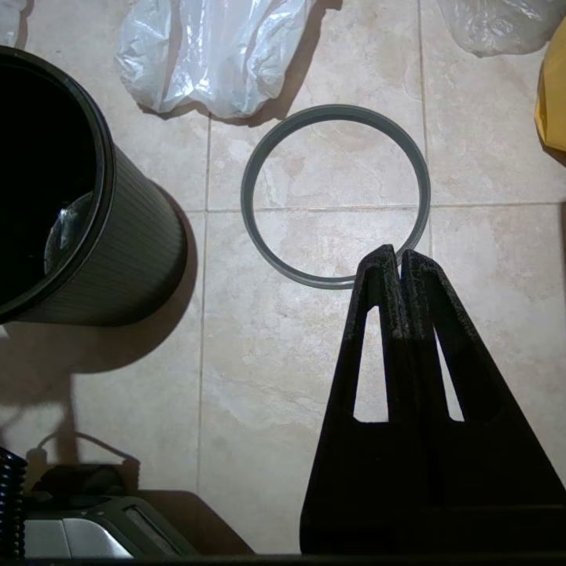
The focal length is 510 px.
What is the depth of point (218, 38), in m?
0.67
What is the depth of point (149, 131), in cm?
71.0
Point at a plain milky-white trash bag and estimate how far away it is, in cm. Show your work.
Location: (205, 49)
Endpoints: (115, 59), (291, 59)
Size in the image = 291 - 115 = 176 px
Real size: about 23.0 cm
Depth = focal length * real size / size in the image = 510 * 23.0 / 176 = 66.6 cm
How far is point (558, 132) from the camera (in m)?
0.65
